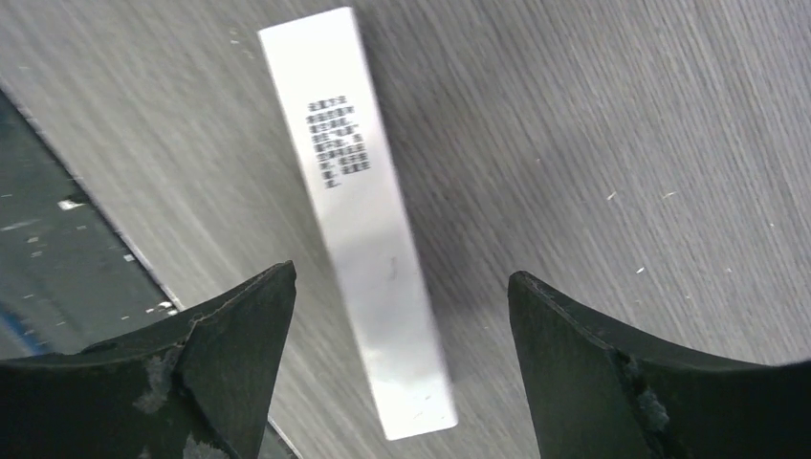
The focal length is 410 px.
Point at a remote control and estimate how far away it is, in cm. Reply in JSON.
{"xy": [356, 206], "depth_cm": 13.8}
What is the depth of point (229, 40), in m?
0.145
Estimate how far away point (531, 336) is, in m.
0.121
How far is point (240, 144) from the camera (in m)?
0.155
